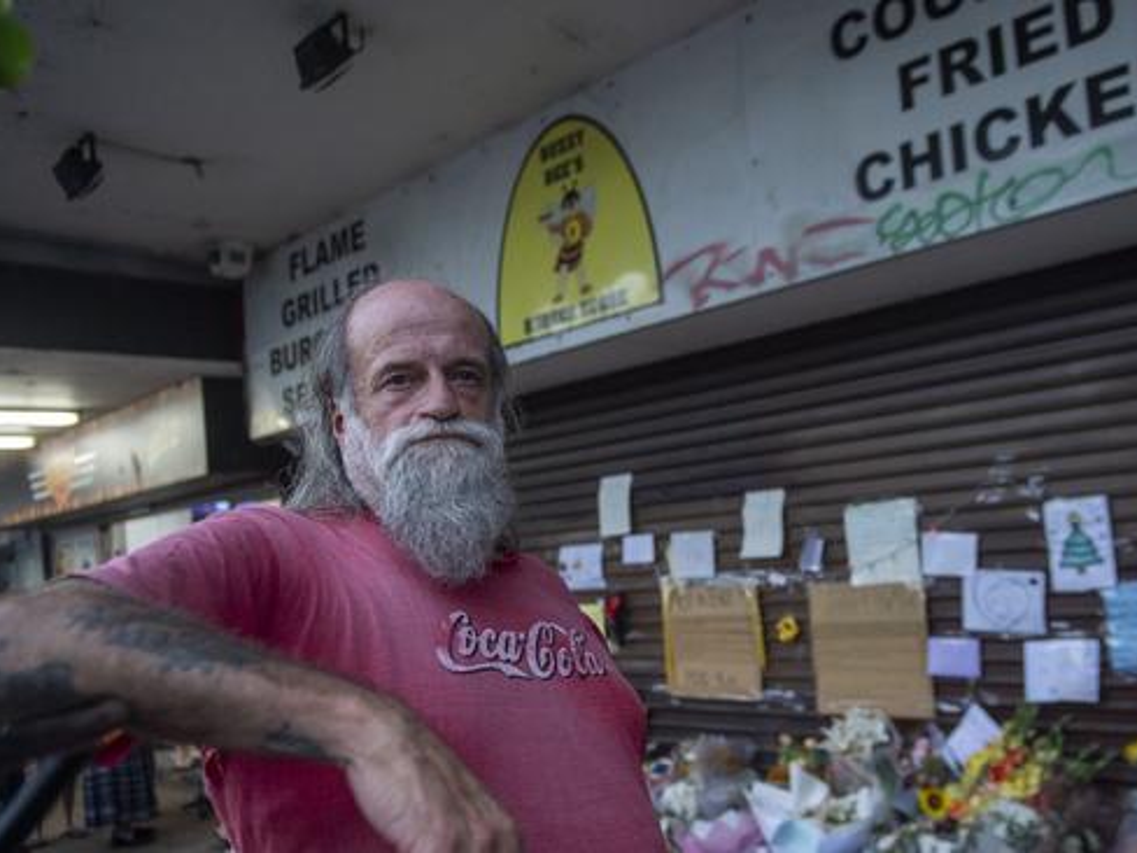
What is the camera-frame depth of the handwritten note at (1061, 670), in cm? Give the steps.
Edge pixels: (1023, 670), (1100, 670)
Real size parallel to the image plane ≈ 30.9 cm
Size in pixels = 1100 - 1023 = 77 px
Focal length ≈ 970 px
Depth = focal length · real size / size in pixels = 970 · 30.9 / 77 = 389.3 cm
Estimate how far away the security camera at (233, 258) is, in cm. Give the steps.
Edge pixels: (207, 260), (255, 260)
Real size parallel to the image plane ≈ 34.1 cm
Size in pixels = 255 - 207 = 48 px
Depth = focal length · real size / size in pixels = 970 · 34.1 / 48 = 689.1 cm
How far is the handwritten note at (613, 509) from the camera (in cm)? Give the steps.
Edge pixels: (615, 474), (613, 537)
Real size parallel to the image plane ≈ 37.5 cm
Size in pixels = √((615 - 613)² + (537 - 474)²) = 63 px
Depth = focal length · real size / size in pixels = 970 · 37.5 / 63 = 577.4 cm
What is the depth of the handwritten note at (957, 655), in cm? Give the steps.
Edge pixels: (926, 658), (981, 658)
Real size parallel to the image plane ≈ 23.7 cm
Size in pixels = 981 - 926 = 55 px
Depth = focal length · real size / size in pixels = 970 · 23.7 / 55 = 418.0 cm
